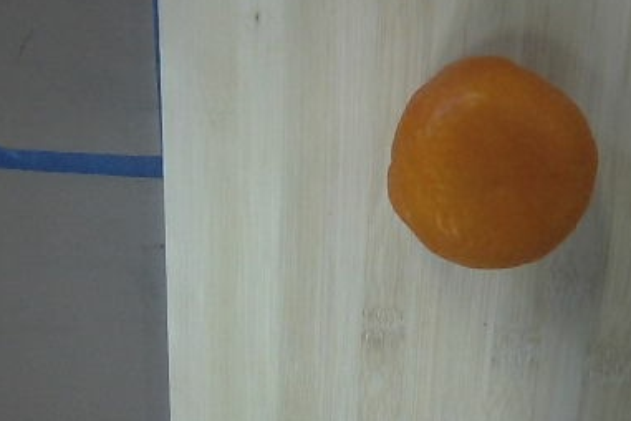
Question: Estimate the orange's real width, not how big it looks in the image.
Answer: around 6.7 centimeters

